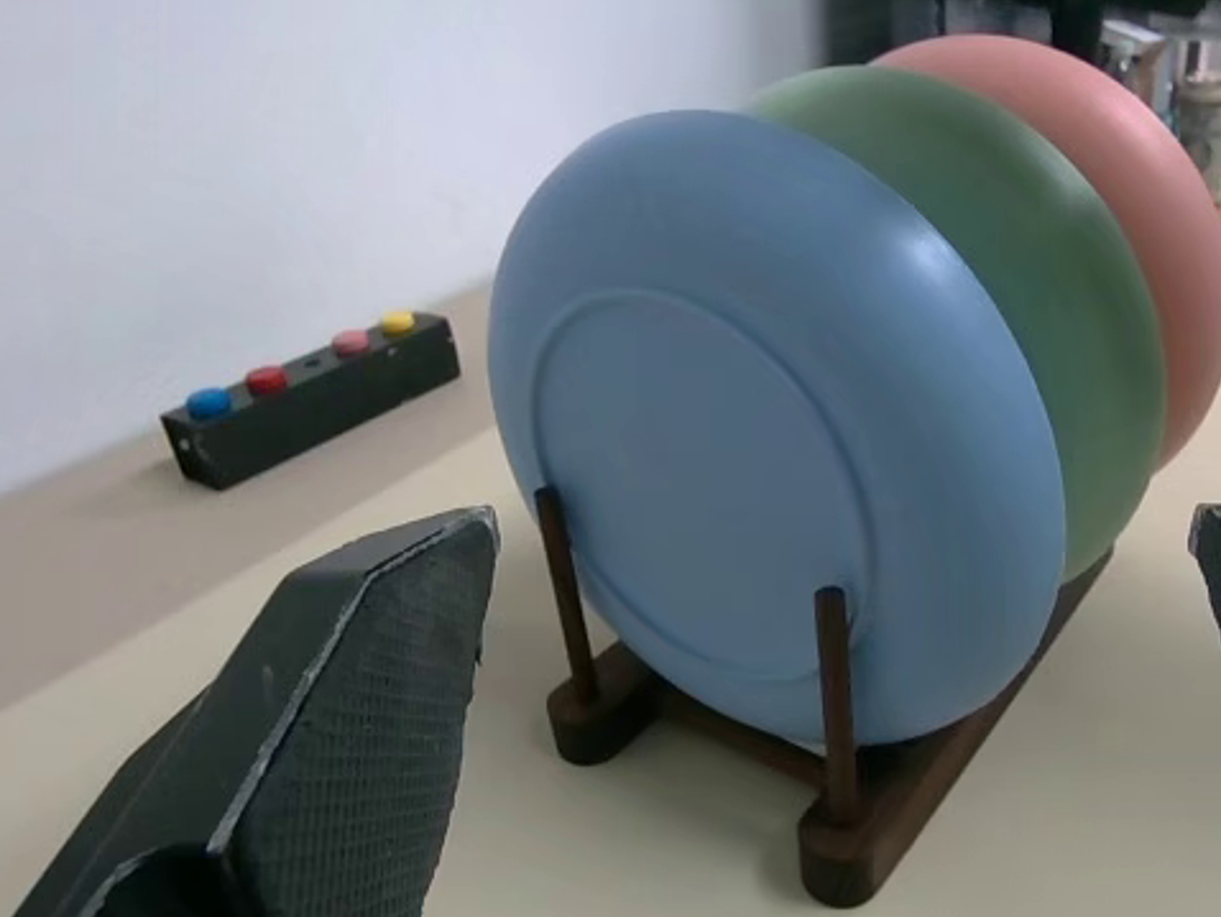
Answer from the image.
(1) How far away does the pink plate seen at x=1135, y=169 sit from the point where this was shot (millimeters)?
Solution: That's 303 mm.
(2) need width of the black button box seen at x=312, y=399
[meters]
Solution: It measures about 0.050 m.
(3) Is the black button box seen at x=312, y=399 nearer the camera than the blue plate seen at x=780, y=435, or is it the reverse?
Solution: It looks like the blue plate is nearer.
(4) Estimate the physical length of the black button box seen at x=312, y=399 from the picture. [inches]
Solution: Estimated 6.8 in.
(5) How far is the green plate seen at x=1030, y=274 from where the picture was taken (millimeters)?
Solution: Close to 255 mm.
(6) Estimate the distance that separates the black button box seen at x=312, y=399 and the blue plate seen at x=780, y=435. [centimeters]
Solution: roughly 42.4 cm
